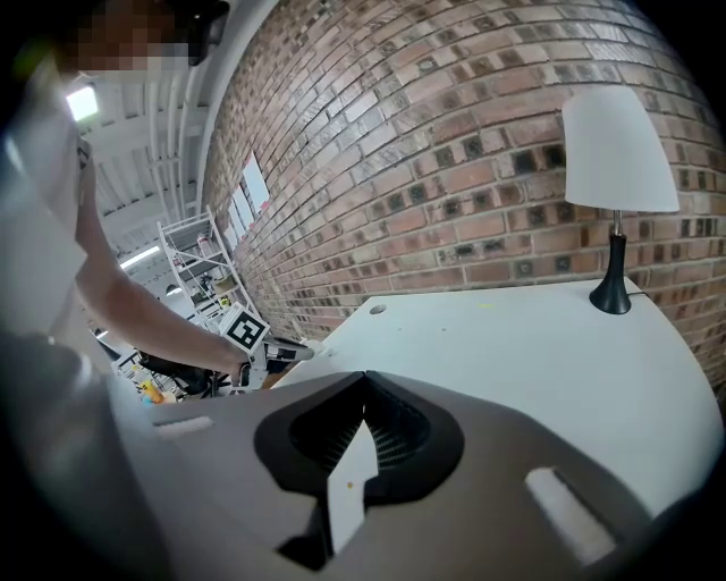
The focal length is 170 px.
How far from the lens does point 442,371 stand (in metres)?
0.25

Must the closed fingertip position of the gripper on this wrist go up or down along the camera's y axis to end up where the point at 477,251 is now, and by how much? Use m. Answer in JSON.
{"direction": "up", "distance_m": 0.150}

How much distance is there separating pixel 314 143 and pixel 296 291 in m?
0.80

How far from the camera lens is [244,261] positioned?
1.43 m

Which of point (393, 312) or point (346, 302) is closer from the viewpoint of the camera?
point (393, 312)

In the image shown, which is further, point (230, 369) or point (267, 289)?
point (267, 289)

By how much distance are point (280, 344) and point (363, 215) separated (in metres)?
0.44

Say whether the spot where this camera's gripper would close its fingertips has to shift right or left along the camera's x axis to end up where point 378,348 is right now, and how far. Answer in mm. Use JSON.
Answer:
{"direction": "right", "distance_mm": 37}

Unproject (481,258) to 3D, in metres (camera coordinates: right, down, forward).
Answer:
(0.299, -0.080, 0.387)

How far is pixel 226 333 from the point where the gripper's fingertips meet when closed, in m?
0.27

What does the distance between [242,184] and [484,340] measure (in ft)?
4.65

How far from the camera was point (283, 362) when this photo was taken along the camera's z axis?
0.33 meters

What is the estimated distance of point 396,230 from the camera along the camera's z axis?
490 mm

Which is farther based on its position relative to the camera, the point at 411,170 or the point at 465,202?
the point at 411,170

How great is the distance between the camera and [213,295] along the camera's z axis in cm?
161.7

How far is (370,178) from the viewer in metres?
0.45

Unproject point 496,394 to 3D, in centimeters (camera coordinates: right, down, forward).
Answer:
(17.8, 14.2, 17.6)

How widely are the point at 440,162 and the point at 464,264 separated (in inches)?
10.50

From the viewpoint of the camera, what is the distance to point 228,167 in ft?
2.94

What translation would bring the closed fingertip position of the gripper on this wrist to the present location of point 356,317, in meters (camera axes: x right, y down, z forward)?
(-0.020, 0.039, 0.453)

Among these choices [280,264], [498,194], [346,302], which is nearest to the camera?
[498,194]

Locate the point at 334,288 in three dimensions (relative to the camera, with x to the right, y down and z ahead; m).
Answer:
(-0.144, -0.003, 0.796)

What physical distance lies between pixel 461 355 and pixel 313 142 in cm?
75.7

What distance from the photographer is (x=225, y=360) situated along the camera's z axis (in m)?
0.25

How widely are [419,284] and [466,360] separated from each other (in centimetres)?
31.0

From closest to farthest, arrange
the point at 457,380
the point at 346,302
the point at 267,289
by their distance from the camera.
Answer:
the point at 457,380, the point at 346,302, the point at 267,289

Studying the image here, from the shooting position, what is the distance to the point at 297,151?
53.7 cm
